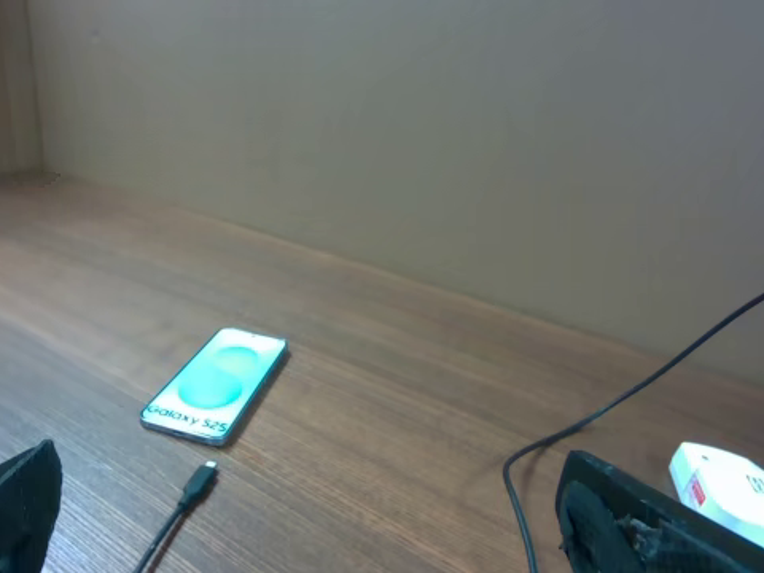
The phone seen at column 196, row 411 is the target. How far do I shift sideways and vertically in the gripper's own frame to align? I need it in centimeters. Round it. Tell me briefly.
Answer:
Go 9 cm to the left and 17 cm down.
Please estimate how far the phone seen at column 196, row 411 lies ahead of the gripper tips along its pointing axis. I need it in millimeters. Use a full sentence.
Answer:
Moving straight along its axis, the tool tip reaches the level of the phone seen at column 196, row 411 after 234 mm.
